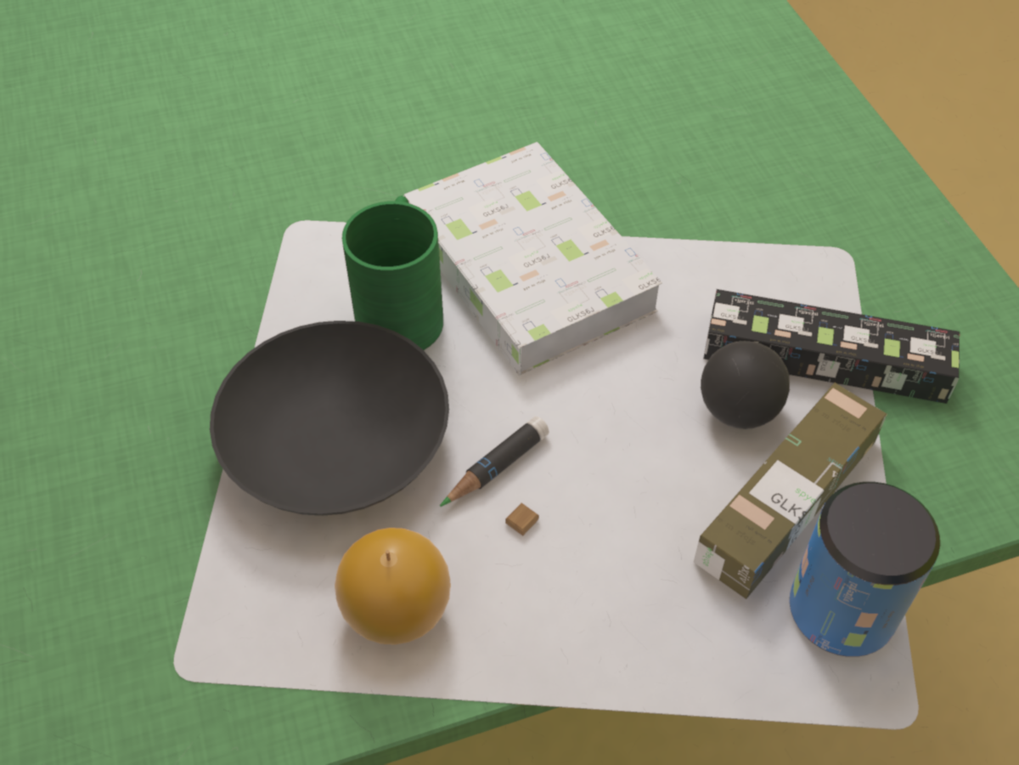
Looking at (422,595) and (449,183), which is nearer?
(422,595)

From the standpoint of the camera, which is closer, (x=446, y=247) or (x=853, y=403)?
(x=853, y=403)

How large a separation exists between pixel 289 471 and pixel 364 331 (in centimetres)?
12.5

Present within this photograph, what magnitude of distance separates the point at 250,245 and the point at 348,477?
0.266 metres

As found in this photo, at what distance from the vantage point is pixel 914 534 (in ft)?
2.410

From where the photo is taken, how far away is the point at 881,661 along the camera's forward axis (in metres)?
0.801

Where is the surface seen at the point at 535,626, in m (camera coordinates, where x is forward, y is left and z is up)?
(0.816, -0.018, -0.168)

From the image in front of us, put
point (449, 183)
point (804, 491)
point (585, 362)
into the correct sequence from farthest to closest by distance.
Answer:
point (449, 183)
point (585, 362)
point (804, 491)

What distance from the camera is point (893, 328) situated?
935mm

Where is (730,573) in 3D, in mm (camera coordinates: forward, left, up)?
(820, -153, -132)

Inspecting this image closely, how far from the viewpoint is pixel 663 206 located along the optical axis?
1069 millimetres

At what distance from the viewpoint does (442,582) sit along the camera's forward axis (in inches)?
30.68

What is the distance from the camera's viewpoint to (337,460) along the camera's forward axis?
2.938 feet

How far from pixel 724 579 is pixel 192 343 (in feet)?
1.525

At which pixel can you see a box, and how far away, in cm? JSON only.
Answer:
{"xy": [788, 490], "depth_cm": 83.8}

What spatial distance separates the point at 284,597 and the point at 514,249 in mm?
343

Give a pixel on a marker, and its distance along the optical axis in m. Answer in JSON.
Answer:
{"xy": [499, 458], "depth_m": 0.881}

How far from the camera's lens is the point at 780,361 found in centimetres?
88.6

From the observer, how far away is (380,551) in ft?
2.534
